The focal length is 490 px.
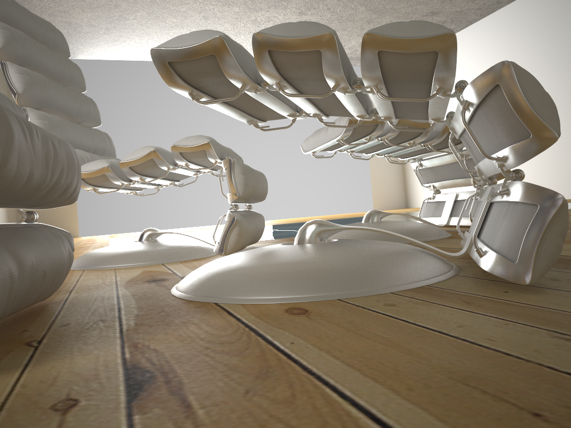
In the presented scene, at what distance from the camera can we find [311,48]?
0.70 m

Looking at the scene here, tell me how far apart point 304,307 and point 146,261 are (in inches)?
38.0

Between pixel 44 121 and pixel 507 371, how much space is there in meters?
1.55

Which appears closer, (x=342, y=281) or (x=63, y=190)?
(x=342, y=281)

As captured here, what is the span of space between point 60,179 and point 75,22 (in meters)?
5.60

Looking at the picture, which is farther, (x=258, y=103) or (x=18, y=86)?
(x=18, y=86)

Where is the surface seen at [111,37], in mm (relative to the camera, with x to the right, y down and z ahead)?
(-2155, -2006, 6113)

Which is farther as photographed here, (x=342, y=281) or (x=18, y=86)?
(x=18, y=86)

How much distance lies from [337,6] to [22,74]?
15.8 feet

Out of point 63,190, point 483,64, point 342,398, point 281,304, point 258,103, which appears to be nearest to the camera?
point 342,398

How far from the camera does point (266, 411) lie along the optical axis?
329mm

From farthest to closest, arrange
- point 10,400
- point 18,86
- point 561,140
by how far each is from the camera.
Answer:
point 561,140 > point 18,86 > point 10,400

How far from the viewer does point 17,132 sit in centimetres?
57

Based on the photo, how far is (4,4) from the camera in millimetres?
1650

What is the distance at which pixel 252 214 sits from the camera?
6.00ft

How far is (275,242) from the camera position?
2098 mm

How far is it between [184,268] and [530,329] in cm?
99

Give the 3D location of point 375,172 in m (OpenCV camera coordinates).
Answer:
(1.51, -0.45, 8.31)

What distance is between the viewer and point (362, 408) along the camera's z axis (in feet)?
1.05

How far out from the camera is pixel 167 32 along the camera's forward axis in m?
6.11

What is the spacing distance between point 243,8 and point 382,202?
4.10m

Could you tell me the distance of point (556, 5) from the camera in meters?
5.48

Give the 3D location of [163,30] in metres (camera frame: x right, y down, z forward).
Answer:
(-1.49, -2.06, 6.04)
